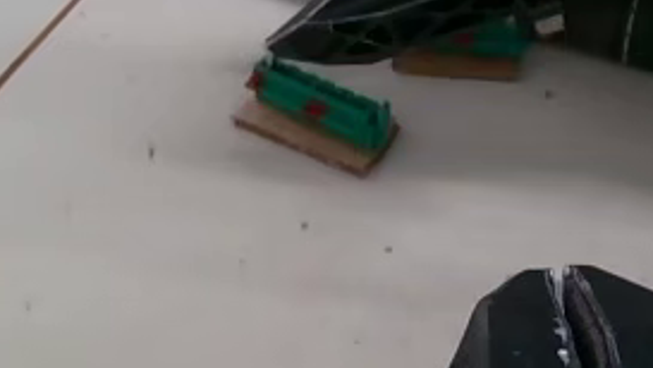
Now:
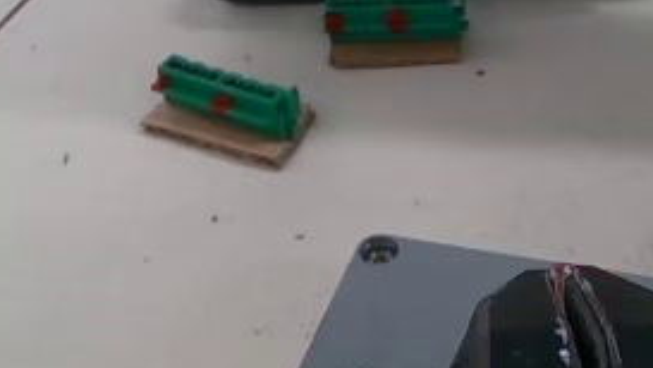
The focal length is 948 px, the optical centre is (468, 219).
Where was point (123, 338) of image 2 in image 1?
[227, 341]
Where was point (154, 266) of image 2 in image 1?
[250, 270]
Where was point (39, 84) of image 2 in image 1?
[116, 73]
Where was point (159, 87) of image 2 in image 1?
[252, 84]
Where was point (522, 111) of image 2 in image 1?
[591, 137]
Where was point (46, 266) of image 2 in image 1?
[143, 263]
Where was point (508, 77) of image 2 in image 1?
[575, 102]
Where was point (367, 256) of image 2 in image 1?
hidden
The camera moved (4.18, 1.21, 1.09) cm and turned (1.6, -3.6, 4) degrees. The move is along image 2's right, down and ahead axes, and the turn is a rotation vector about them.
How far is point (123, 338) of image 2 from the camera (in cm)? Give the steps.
In image 1: (227, 341)
Lens distortion: small
Corrected for the turn = (227, 341) rotated by (-1.6, 3.6, -4) degrees = (298, 380)
Parallax in x = 298 - 123 = 175 px
Pixels from centre = 298 - 468 = -170 px
Depth = (focal length × move right - pixels from centre × move ahead) / parallax = (948 × 4.18 - (-170) × 1.09) / 175 = (3962.64 - (-185.3)) / 175 = 4147.94 / 175 = 23.7 cm
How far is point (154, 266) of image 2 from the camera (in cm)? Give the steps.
In image 1: (250, 270)
Lens distortion: small
Corrected for the turn = (250, 270) rotated by (-1.6, 3.6, -4) degrees = (316, 309)
Parallax in x = 316 - 154 = 162 px
Pixels from centre = 316 - 468 = -152 px
Depth = (focal length × move right - pixels from centre × move ahead) / parallax = (948 × 4.18 - (-152) × 1.09) / 162 = (3962.64 - (-165.68)) / 162 = 4128.32 / 162 = 25.5 cm
